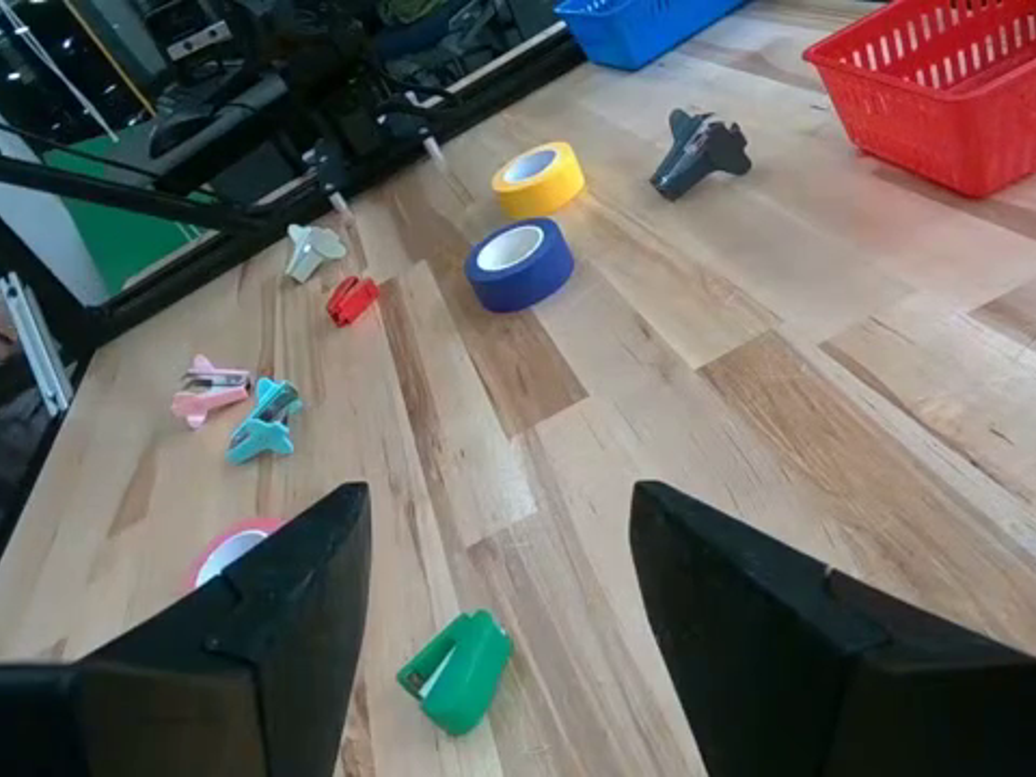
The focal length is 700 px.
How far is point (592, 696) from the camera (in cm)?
21.8
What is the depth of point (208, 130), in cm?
106.9
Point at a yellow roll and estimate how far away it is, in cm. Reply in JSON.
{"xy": [540, 180], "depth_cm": 47.1}
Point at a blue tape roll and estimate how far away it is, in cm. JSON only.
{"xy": [521, 262], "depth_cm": 39.7}
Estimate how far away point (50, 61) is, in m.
2.831
